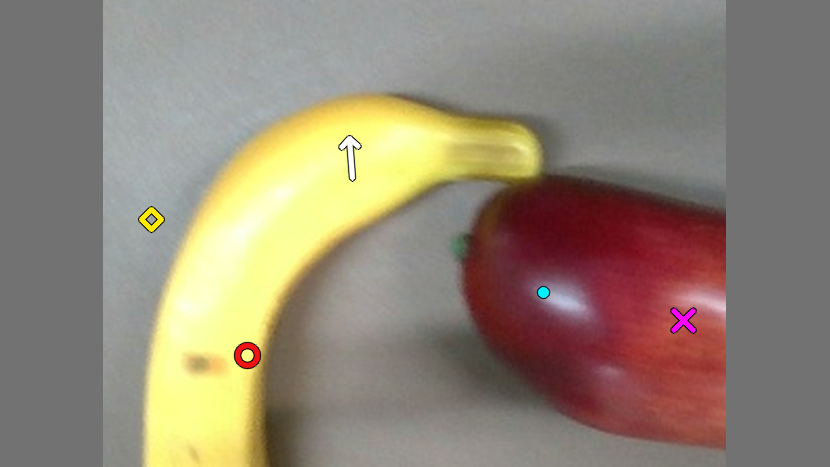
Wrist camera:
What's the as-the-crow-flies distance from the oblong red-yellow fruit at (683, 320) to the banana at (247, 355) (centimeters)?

11.8 cm

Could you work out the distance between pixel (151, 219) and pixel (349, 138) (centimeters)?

8.1 cm

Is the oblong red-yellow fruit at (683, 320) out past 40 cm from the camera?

No

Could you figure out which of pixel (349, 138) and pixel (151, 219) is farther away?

Pixel (151, 219)

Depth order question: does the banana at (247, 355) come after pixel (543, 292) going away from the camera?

Yes

